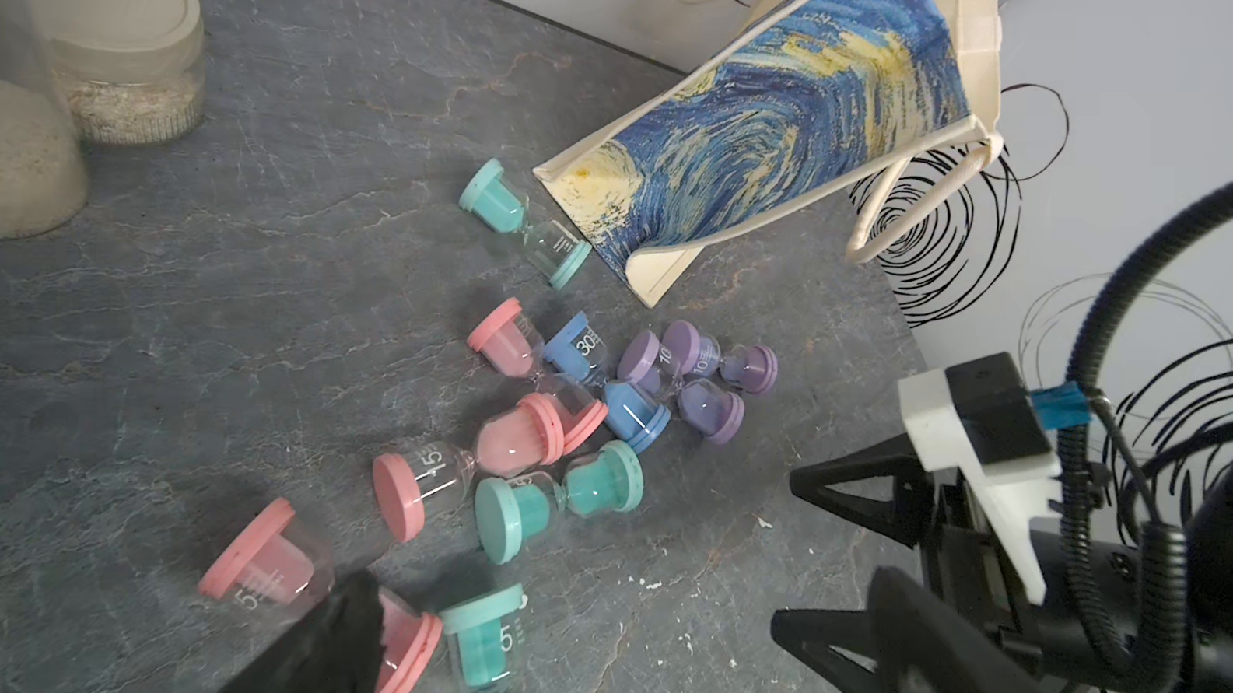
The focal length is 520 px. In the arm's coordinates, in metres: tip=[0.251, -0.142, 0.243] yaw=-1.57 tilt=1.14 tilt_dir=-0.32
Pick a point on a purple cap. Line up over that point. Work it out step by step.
Purple cap: pixel (635, 364)
Where the gripper would land: (356, 628)
Error right in the picture ~ 0.151 m
Error up in the picture ~ 0.163 m
Picture right, in the arm's axes = (cos(yaw), sin(yaw)) = (cos(-1.57), sin(-1.57)) = (0.001, -1.000)
Picture up, in the arm's axes = (-sin(yaw), cos(yaw)) = (1.000, 0.001)
Move = error right * picture right + error up * picture up = 0.151 * (0.001, -1.000) + 0.163 * (1.000, 0.001) = (0.163, -0.151) m
Goal = tip + move = (0.251, -0.142) + (0.163, -0.151) = (0.414, -0.293) m
Distance to move = sqrt(0.163**2 + (-0.151)**2) = 0.222 m
Lined up to begin with (within 0.02 m)? 0.222 >= 0.02, so no
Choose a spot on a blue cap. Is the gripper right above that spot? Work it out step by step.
Blue cap: pixel (562, 354)
Where the gripper would land: (356, 628)
Error right in the picture ~ 0.091 m
Error up in the picture ~ 0.156 m
Picture right, in the arm's axes = (cos(yaw), sin(yaw)) = (cos(-1.57), sin(-1.57)) = (0.001, -1.000)
Picture up, in the arm's axes = (-sin(yaw), cos(yaw)) = (1.000, 0.001)
Move = error right * picture right + error up * picture up = 0.091 * (0.001, -1.000) + 0.156 * (1.000, 0.001) = (0.156, -0.091) m
Goal = tip + move = (0.251, -0.142) + (0.156, -0.091) = (0.407, -0.233) m
Distance to move = sqrt(0.156**2 + (-0.091)**2) = 0.181 m
Lined up (within 0.02 m)? 0.181 >= 0.02, so no
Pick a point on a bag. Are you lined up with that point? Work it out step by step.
Bag: pixel (858, 72)
Where the gripper would land: (356, 628)
Error right in the picture ~ 0.191 m
Error up in the picture ~ 0.290 m
Picture right, in the arm's axes = (cos(yaw), sin(yaw)) = (cos(-1.57), sin(-1.57)) = (0.001, -1.000)
Picture up, in the arm's axes = (-sin(yaw), cos(yaw)) = (1.000, 0.001)
Move = error right * picture right + error up * picture up = 0.191 * (0.001, -1.000) + 0.290 * (1.000, 0.001) = (0.290, -0.191) m
Goal = tip + move = (0.251, -0.142) + (0.290, -0.191) = (0.541, -0.333) m
Distance to move = sqrt(0.290**2 + (-0.191)**2) = 0.347 m
Lined up (within 0.02 m)? 0.347 >= 0.02, so no
